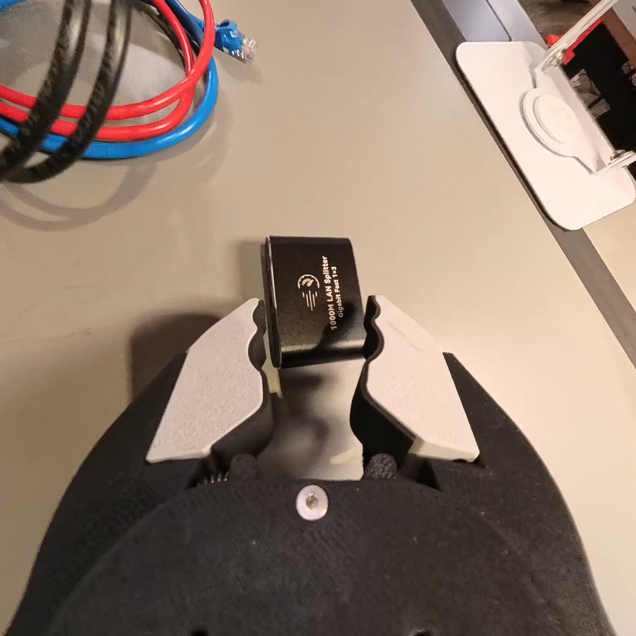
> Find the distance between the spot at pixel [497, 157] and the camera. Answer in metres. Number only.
0.257
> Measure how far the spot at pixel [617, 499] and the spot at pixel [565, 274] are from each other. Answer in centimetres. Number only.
18.0
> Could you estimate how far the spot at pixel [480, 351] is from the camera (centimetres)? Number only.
19.7
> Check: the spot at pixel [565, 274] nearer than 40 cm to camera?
yes
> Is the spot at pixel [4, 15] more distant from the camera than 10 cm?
yes
